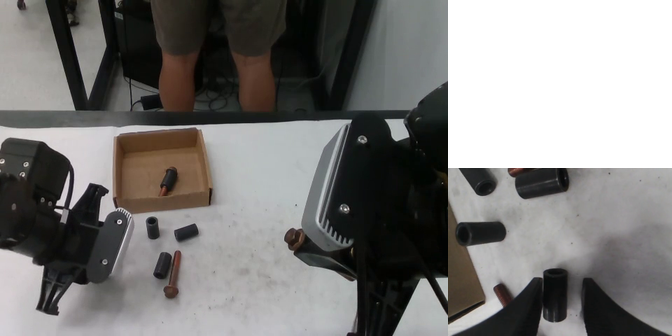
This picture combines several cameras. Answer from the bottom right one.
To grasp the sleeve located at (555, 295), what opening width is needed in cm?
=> 1.6 centimeters
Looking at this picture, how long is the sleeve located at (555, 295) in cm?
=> 3.6 centimeters
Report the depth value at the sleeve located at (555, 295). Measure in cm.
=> 11.4 centimeters
